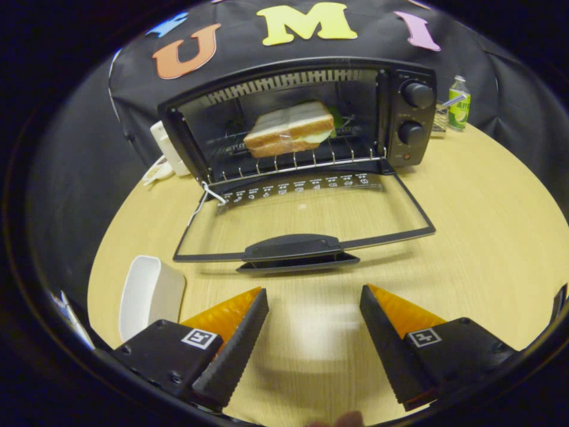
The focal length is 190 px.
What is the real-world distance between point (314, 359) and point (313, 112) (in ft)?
1.01

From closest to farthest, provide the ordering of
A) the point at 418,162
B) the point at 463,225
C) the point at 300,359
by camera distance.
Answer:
the point at 300,359, the point at 463,225, the point at 418,162

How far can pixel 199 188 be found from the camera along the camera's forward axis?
343 mm

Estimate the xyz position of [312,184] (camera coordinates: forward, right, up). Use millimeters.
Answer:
(261, 38, 47)

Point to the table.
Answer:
(493, 237)

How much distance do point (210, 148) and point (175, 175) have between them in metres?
0.23

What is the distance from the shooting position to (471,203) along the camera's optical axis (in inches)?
6.67

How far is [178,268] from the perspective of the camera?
0.22m

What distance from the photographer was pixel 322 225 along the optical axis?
213mm

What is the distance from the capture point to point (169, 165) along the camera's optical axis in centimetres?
43.9

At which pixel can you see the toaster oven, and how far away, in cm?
[297,118], 21.2 cm

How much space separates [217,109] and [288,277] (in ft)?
1.02

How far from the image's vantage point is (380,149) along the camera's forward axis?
0.21m

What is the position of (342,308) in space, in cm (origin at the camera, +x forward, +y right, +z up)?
(14.3, 4.8, -9.6)

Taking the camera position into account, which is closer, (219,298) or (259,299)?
(259,299)

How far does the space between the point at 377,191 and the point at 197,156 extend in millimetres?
256

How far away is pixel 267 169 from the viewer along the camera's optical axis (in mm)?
255

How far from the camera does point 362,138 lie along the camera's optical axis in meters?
0.25

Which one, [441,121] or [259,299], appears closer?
[259,299]
